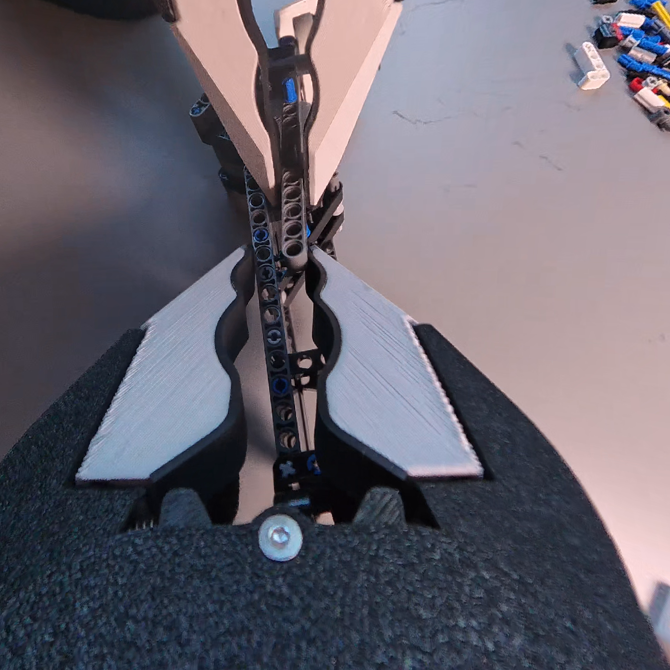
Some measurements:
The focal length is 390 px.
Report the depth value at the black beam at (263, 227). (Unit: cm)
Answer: About 13.3cm.
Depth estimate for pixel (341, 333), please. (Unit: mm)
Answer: Estimated at 95mm.
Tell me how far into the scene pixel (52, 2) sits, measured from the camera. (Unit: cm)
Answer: Depth: 20.2cm.
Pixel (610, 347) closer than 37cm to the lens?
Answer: yes
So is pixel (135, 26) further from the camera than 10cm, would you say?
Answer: yes
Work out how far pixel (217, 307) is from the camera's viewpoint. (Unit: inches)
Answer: I'd estimate 3.8in.
